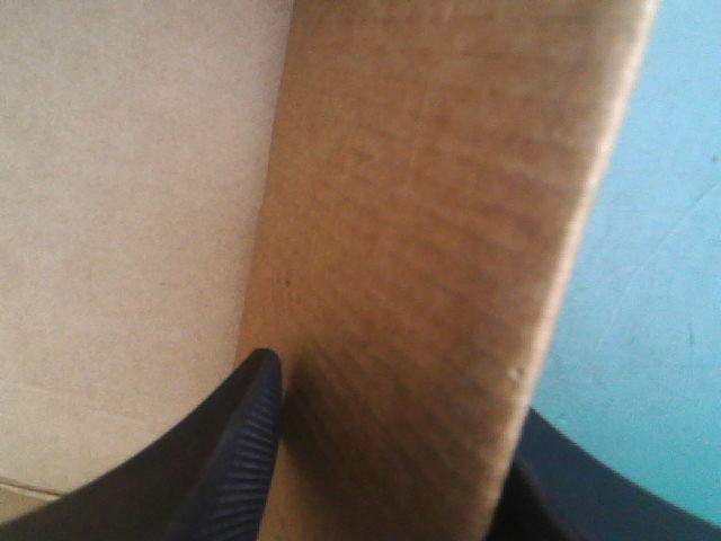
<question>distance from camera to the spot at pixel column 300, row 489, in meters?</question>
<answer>From the lens, the spot at pixel column 300, row 489 is about 0.119 m away.</answer>
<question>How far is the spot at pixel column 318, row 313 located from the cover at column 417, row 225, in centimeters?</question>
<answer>The distance of the spot at pixel column 318, row 313 from the cover at column 417, row 225 is about 4.0 cm.</answer>
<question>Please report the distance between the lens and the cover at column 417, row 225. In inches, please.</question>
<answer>The cover at column 417, row 225 sits 3.4 in from the camera.</answer>
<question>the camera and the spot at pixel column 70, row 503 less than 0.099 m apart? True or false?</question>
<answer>True.</answer>
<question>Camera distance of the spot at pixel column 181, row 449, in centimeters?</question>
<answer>The spot at pixel column 181, row 449 lies at roughly 7.9 cm from the camera.</answer>
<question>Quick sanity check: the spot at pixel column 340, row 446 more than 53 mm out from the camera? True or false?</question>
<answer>True.</answer>
